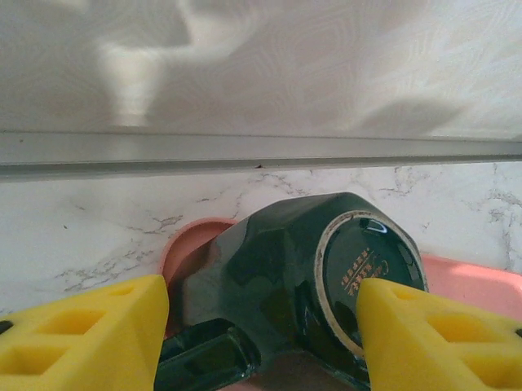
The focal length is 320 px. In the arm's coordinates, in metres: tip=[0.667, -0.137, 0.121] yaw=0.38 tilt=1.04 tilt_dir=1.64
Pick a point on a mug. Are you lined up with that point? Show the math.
Mug: at (277, 269)
Where the gripper would land if it went straight down: (263, 293)
Gap right in the picture ~ 0.003 m
Gap up in the picture ~ 0.007 m
Picture right, in the arm's axes = (cos(yaw), sin(yaw)) = (cos(0.38), sin(0.38)) = (0.929, 0.371)
Picture up, in the arm's axes = (-sin(yaw), cos(yaw)) = (-0.371, 0.929)
Move = gap right * picture right + gap up * picture up = 0.003 * (0.929, 0.371) + 0.007 * (-0.371, 0.929) = (0.000, 0.008) m
New position = tip + move = (0.667, -0.137) + (0.000, 0.008) = (0.667, -0.129) m
Length of the move = sqrt(0.000**2 + 0.008**2) = 0.008 m
Lined up (within 0.02 m)? 0.008 < 0.02, so yes
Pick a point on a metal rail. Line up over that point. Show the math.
Metal rail: at (245, 151)
Where the gripper would land if it went straight down: (263, 293)
Gap right in the picture ~ 0.039 m (measured parallel to the ground, though from here the point appears left of the landing spot)
Gap up in the picture ~ 0.125 m
Picture right, in the arm's axes = (cos(yaw), sin(yaw)) = (cos(0.38), sin(0.38)) = (0.929, 0.371)
Picture up, in the arm's axes = (-sin(yaw), cos(yaw)) = (-0.371, 0.929)
Move = gap right * picture right + gap up * picture up = 0.039 * (0.929, 0.371) + 0.125 * (-0.371, 0.929) = (-0.010, 0.131) m
New position = tip + move = (0.667, -0.137) + (-0.010, 0.131) = (0.657, -0.006) m
Length of the move = sqrt((-0.010)**2 + 0.131**2) = 0.131 m
Lined up before moving (within 0.02 m)? 0.131 >= 0.02, so no
